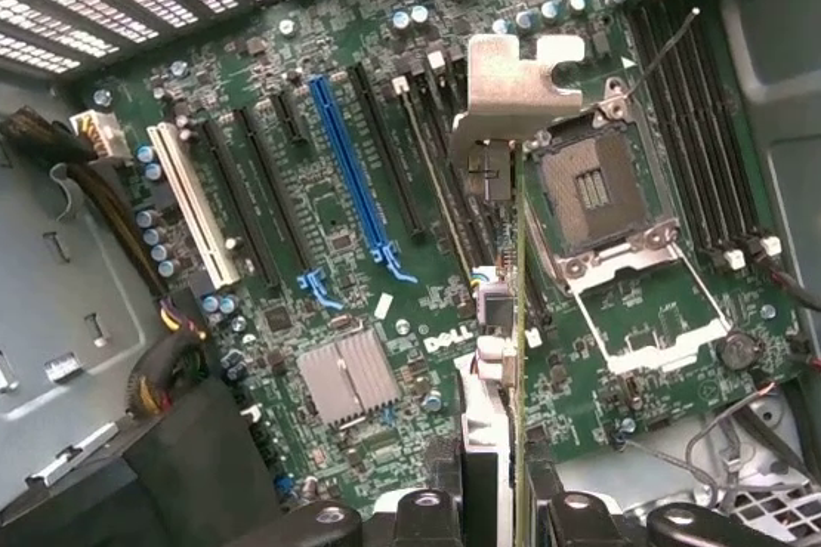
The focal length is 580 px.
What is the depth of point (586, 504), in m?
0.108
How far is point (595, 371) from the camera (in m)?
0.328
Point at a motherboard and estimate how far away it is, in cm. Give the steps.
Pixel: (303, 200)
Edge pixels: (196, 297), (738, 101)
Apparent span = sqrt((738 - 196)**2 + (297 - 101)**2) = 576 px
Real span ~ 30.7 cm
Distance = focal length * real span / apparent span = 580 * 30.7 / 576 = 30.9 cm
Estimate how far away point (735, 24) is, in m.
0.298
